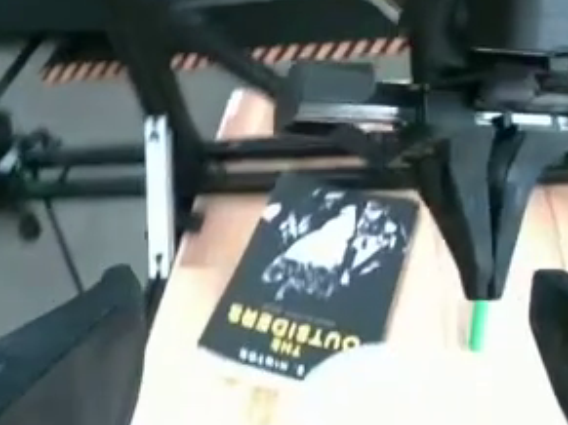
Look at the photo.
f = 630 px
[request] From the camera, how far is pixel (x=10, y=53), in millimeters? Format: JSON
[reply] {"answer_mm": 2799}
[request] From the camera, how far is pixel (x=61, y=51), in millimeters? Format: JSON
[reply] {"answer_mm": 2719}
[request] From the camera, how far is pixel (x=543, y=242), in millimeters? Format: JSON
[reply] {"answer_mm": 560}
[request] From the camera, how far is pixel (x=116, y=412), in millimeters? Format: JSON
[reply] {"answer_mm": 92}
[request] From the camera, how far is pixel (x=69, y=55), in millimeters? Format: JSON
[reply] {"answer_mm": 2672}
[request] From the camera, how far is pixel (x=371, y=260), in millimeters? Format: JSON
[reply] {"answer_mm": 561}
